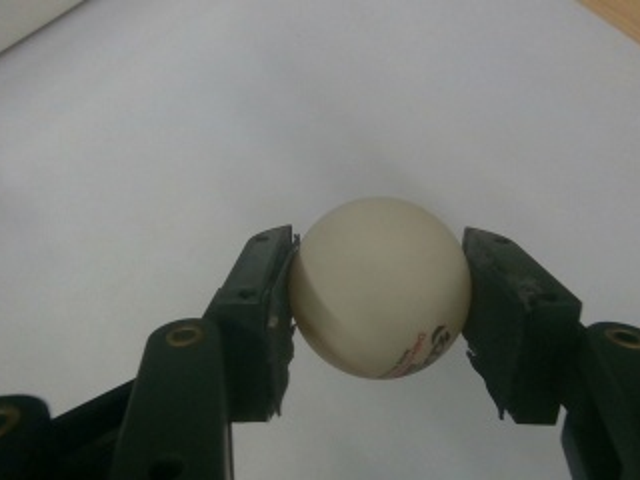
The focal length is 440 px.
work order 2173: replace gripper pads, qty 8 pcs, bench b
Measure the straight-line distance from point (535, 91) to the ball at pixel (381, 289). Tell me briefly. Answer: About 254 millimetres, straight-line.
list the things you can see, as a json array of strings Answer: ["off-white ball with printed markings", "dark gripper fingers", "white surface", "light brown patch in the corner"]
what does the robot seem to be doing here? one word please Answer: grasping
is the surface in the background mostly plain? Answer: yes, mostly plain
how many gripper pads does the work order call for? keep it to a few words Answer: 8 pcs
